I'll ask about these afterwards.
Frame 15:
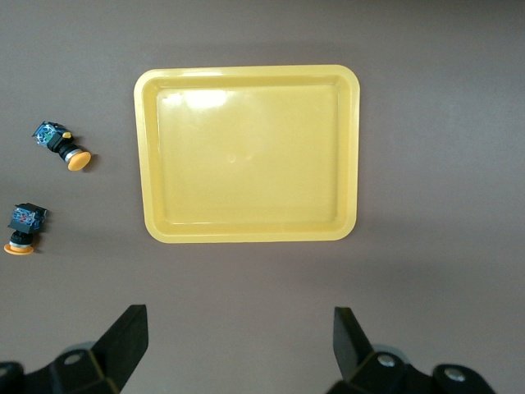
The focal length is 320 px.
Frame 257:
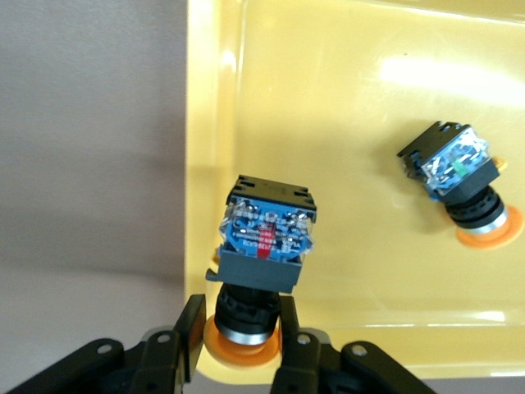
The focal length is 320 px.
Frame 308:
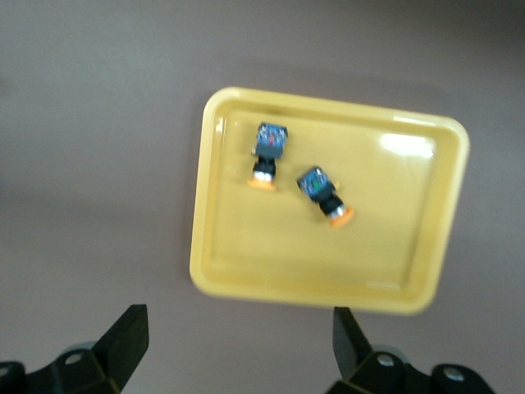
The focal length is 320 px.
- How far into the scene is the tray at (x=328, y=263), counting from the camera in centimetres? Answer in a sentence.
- I'd estimate 44.9 cm.
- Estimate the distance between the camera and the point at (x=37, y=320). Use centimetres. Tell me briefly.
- Approximately 45.1 cm.
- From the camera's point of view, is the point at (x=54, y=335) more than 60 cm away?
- No.
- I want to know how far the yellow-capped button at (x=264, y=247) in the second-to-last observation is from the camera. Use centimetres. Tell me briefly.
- 12.0 cm from the camera.
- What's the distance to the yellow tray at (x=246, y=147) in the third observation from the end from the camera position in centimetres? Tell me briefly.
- 50.7 cm or so.
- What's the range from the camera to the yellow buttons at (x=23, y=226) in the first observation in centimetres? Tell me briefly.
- Looks like 50.5 cm.
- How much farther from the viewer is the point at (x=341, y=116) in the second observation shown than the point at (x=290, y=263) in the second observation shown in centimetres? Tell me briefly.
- 6.7 cm.
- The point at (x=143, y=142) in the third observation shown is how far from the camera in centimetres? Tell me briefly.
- 41.1 cm.
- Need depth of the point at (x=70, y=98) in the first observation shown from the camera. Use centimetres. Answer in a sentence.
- It's about 49.8 cm away.
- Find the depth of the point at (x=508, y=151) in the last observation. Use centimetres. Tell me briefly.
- Estimated at 42.5 cm.
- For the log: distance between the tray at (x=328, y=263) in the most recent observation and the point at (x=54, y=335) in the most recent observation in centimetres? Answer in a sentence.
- It comes to 40.9 cm.
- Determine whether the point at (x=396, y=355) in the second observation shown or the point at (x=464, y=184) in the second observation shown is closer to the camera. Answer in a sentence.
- Pretty sure it's the point at (x=464, y=184) in the second observation shown.
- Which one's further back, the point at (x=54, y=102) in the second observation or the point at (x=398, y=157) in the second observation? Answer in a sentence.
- I think the point at (x=398, y=157) in the second observation.
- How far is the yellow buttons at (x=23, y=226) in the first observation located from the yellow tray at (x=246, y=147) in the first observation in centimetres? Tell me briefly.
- Around 38.0 cm.
